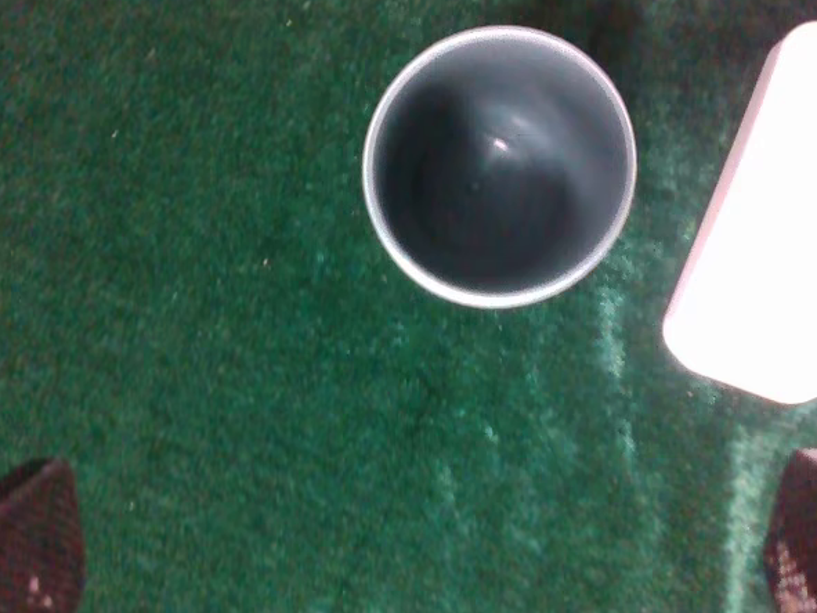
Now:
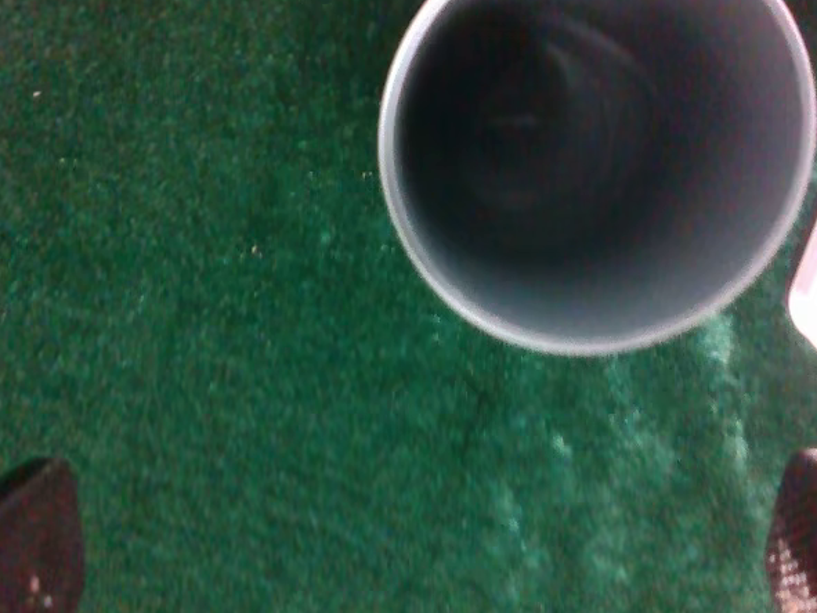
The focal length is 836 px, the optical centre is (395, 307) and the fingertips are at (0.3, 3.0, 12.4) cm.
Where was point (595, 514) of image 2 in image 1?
[514, 492]
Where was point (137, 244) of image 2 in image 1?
[176, 252]
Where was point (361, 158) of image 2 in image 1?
[352, 200]
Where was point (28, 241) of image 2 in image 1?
[93, 244]
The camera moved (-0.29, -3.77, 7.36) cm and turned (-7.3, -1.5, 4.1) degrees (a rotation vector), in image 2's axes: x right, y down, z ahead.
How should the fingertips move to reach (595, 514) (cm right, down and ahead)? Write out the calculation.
Same point in image 1: (514, 492)
Lens distortion: small
Corrected for the turn = (514, 492) rotated by (7.3, 1.5, -4.1) degrees = (543, 374)
Disparity in y = 374 - 514 = -140 px
Pixels from centre = 374 - 307 = 67 px
Depth = (focal length × move down - pixels from centre × move ahead) / disparity = (836 × (-3.77) - 67 × 7.36) / (-140) = (-3151.72 - 493.12) / (-140) = -3644.84 / (-140) = 26.0 cm
Right of the camera = (x - centre x) × depth / focal length = (595 - 395) × 26.0 / 836 = 6.2 cm
Down from the camera = (y - centre y) × depth / focal length = (514 - 307) × 26.0 / 836 = 6.4 cm
Offset = (right, down, depth) - fingertips = (6.2, 6.4, 26.0) - (0.3, 3.0, 12.4) = (5.9, 3.4, 13.6) cm
Would the fingertips close on that exact spot? no
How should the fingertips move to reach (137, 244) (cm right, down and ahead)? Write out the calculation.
Same point in image 1: (176, 252)
Lens distortion: small
Corrected for the turn = (176, 252) rotated by (7.3, 1.5, -4.1) degrees = (189, 160)
Disparity in y = 160 - 244 = -84 px
Pixels from centre = 160 - 307 = -147 px
Depth = (focal length × move down - pixels from centre × move ahead) / disparity = (836 × (-3.77) - (-147) × 7.36) / (-84) = (-3151.72 - (-1081.92)) / (-84) = -2069.8 / (-84) = 24.6 cm
Right of the camera = (x - centre x) × depth / focal length = (137 - 395) × 24.6 / 836 = -7.6 cm
Down from the camera = (y - centre y) × depth / focal length = (244 - 307) × 24.6 / 836 = -1.9 cm
Offset = (right, down, depth) - fingertips = (-7.6, -1.9, 24.6) - (0.3, 3.0, 12.4) = (-7.9, -4.9, 12.2) cm
Would the fingertips close on that exact spot? no
